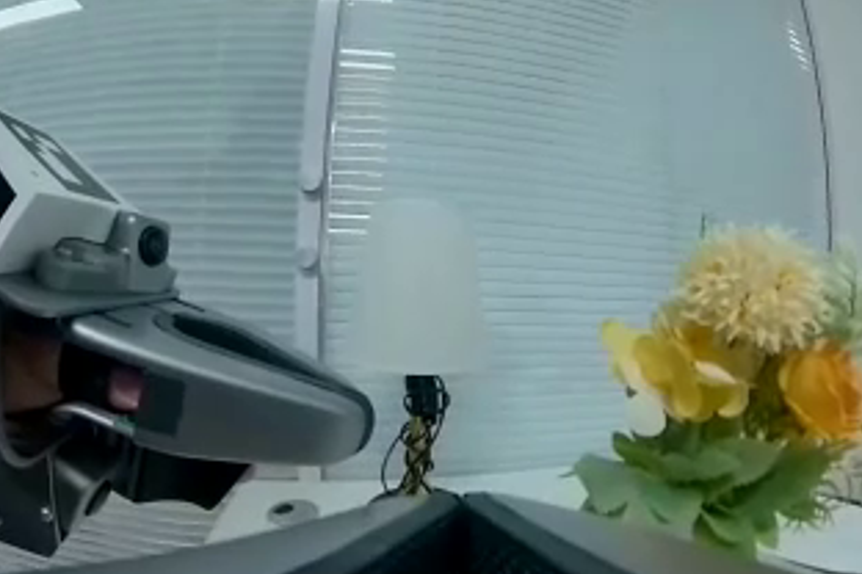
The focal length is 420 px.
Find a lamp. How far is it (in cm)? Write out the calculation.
Position in the image: (421, 318)
Edges: (357, 346), (487, 346)
Size in the image = 487 − 357 = 130 px
Physical size ≈ 12.9 cm
Distance from the camera = focal length × physical size ÷ size in the image = 420 × 12.9 ÷ 130 = 41.7 cm
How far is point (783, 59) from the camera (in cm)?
74.3
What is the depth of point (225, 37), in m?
0.527
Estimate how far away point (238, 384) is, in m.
0.124
